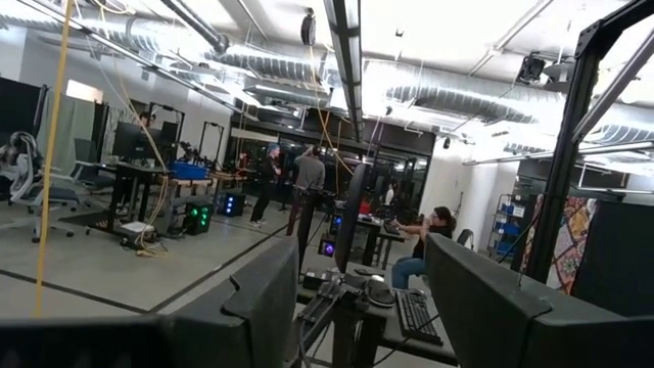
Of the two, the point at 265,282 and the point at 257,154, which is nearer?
the point at 265,282

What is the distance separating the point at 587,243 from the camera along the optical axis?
3123mm

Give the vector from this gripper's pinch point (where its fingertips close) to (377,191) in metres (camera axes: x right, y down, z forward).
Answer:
(0.803, 0.055, 5.520)

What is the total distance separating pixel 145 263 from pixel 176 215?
1.18m

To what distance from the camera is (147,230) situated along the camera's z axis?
3.95 m

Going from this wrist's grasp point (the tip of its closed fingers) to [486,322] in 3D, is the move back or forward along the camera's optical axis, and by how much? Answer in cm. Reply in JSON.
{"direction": "back", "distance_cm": 3.7}

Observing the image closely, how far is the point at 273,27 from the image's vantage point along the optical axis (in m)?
4.13

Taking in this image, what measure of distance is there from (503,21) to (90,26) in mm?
5085

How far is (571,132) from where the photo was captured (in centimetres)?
69.8

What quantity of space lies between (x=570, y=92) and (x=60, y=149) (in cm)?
578.1

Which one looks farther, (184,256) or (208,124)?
(208,124)

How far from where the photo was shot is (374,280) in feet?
4.87

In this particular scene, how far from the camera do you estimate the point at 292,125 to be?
5871 millimetres

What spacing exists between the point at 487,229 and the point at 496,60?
2717 millimetres

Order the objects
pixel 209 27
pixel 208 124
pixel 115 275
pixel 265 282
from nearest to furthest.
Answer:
1. pixel 265 282
2. pixel 115 275
3. pixel 209 27
4. pixel 208 124

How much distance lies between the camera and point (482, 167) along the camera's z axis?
5.41 metres

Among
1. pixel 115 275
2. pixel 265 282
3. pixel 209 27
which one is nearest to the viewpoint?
pixel 265 282

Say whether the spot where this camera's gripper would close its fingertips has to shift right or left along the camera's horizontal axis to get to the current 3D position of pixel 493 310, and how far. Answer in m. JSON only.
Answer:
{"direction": "right", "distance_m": 0.025}

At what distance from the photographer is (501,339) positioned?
2.66 inches

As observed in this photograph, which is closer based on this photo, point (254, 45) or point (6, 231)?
point (6, 231)

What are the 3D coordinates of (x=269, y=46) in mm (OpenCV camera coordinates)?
(-822, -1915, 4486)

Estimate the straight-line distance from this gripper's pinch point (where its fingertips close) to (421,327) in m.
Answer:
1.34

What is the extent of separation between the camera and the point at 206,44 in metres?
4.49

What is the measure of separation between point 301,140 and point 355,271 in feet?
14.86

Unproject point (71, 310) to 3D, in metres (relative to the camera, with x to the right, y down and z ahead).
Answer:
(-1.940, 0.922, 2.455)

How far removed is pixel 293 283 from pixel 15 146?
4.87 meters

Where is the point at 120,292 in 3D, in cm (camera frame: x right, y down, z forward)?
(-182.0, 91.6, 284.6)
